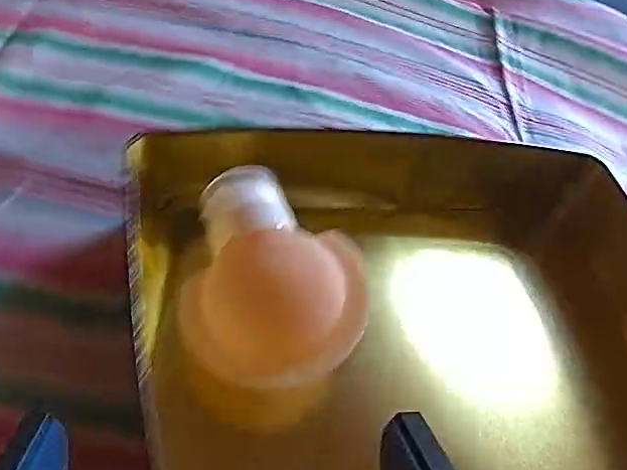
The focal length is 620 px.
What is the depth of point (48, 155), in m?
0.308
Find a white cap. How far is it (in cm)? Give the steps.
Location: (244, 200)
Endpoints: (202, 219), (283, 192)
Size in the image = sqrt((283 - 202)^2 + (219 - 192)^2) = 85 px
Actual size ≈ 3.6 cm
Distance from the camera = focal length * actual size / size in the image = 620 * 3.6 / 85 = 26.3 cm
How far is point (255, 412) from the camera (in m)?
0.245
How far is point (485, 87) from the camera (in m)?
0.433
